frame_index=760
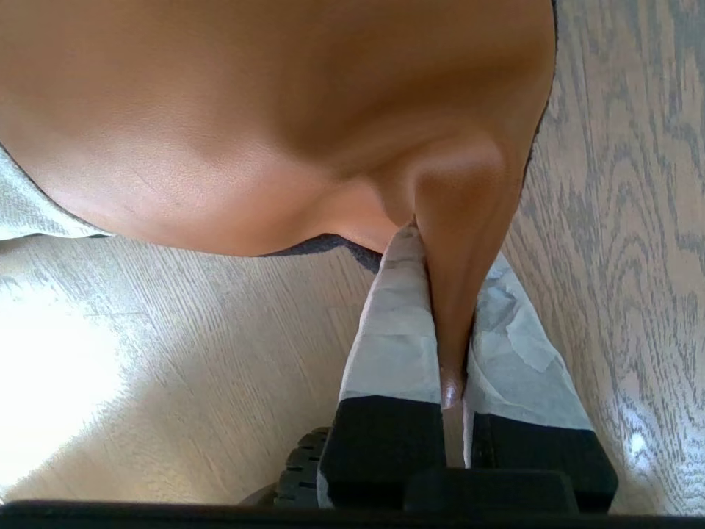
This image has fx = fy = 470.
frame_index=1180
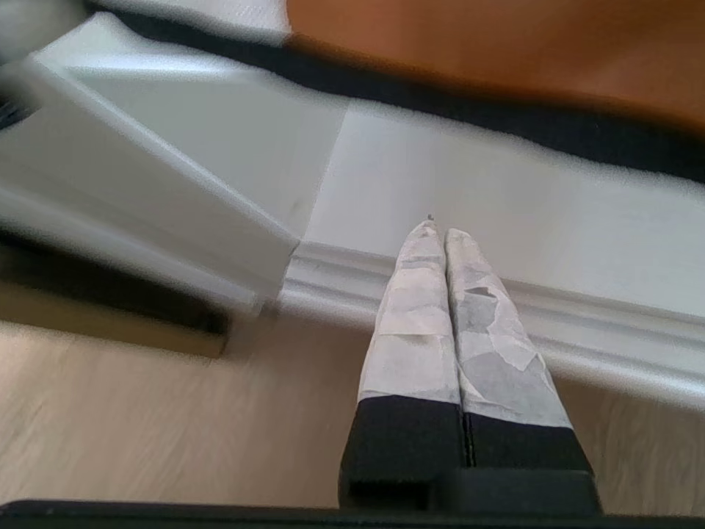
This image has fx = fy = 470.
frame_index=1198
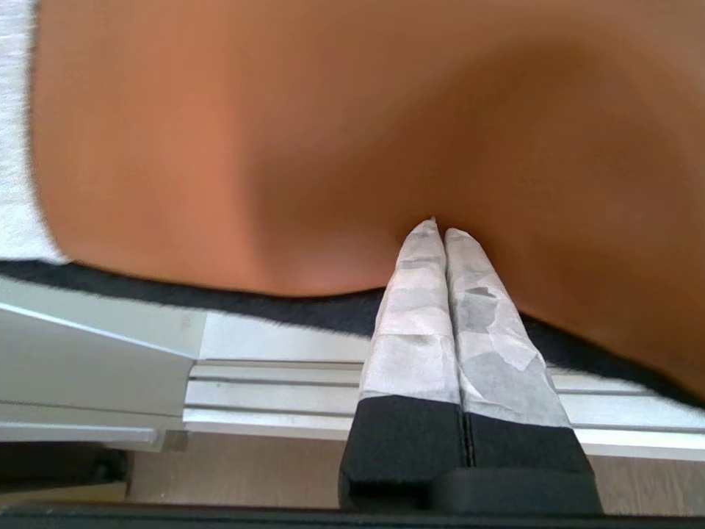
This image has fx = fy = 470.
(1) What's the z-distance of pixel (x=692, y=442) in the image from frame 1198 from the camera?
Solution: 523 mm
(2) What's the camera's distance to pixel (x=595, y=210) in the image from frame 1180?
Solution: 631 mm
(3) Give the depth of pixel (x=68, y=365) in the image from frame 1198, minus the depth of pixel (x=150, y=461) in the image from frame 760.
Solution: -253 mm
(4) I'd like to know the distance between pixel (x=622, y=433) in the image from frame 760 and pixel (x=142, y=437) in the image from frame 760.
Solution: 661 mm
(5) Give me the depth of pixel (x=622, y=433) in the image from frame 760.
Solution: 379 mm
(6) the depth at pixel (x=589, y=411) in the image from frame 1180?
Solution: 637 mm
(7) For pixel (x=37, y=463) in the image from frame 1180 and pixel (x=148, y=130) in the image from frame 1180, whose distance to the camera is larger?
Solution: pixel (x=37, y=463) in the image from frame 1180
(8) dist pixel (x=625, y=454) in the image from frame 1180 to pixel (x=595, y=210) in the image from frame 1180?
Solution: 334 mm
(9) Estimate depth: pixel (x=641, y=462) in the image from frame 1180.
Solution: 583 mm
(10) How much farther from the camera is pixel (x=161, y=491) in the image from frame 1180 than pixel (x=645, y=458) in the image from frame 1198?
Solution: 304 mm
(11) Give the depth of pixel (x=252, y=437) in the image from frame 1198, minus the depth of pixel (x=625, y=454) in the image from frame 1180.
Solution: 175 mm
